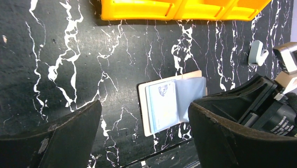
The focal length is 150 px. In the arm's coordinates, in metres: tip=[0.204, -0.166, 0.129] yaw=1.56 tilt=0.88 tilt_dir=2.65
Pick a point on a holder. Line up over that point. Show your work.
Holder: pixel (164, 105)
Where the gripper would land: (109, 88)
Error right in the image: about 0.104 m
Error up in the image: about -0.039 m
Image right, in the arm's axes = (cos(yaw), sin(yaw)) = (cos(1.56), sin(1.56)) = (0.011, 1.000)
Image up, in the arm's axes = (-sin(yaw), cos(yaw)) = (-1.000, 0.011)
Move = error right * image right + error up * image up = 0.104 * (0.011, 1.000) + (-0.039) * (-1.000, 0.011) = (0.040, 0.104) m
New position = tip + move = (0.204, -0.166) + (0.040, 0.104) = (0.244, -0.062) m
Distance to move = sqrt(0.040^2 + 0.104^2) = 0.111 m
Lined up before the move (within 0.02 m)? 0.111 >= 0.02, so no
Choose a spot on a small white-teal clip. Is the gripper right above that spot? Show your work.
Small white-teal clip: pixel (256, 53)
Where the gripper would land: (109, 88)
Error right in the image: about 0.404 m
Error up in the image: about 0.072 m
Image right, in the arm's axes = (cos(yaw), sin(yaw)) = (cos(1.56), sin(1.56)) = (0.011, 1.000)
Image up, in the arm's axes = (-sin(yaw), cos(yaw)) = (-1.000, 0.011)
Move = error right * image right + error up * image up = 0.404 * (0.011, 1.000) + 0.072 * (-1.000, 0.011) = (-0.068, 0.405) m
New position = tip + move = (0.204, -0.166) + (-0.068, 0.405) = (0.136, 0.239) m
Distance to move = sqrt((-0.068)^2 + 0.405^2) = 0.411 m
Lined up (within 0.02 m)? 0.411 >= 0.02, so no
